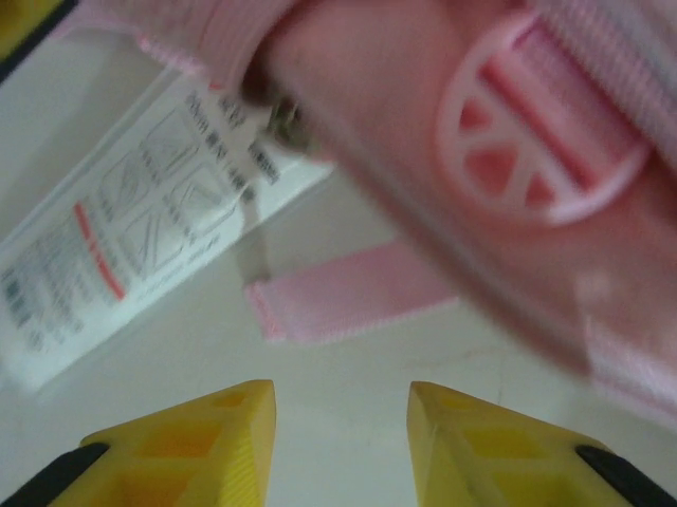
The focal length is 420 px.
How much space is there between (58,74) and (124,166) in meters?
0.063

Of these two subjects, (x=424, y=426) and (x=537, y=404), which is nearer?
(x=424, y=426)

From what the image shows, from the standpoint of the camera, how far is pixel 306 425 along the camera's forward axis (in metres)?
0.176

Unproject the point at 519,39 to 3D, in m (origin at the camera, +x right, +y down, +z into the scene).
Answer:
(0.034, -0.039, 0.075)

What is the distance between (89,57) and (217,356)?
15.4cm

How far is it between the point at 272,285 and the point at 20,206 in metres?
0.154

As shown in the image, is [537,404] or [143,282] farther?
[143,282]

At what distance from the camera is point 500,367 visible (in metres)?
0.151

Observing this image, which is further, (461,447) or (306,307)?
(306,307)

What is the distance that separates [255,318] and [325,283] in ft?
0.121

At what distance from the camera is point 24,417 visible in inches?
8.98

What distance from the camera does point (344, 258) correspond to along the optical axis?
6.48 inches

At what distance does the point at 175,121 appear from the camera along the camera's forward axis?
7.34 inches

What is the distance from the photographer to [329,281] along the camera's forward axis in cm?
16.8

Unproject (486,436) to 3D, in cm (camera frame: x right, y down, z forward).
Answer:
(2.6, 3.2, 7.2)

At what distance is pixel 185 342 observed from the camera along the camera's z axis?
193 mm

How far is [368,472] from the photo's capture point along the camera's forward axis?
0.550 ft
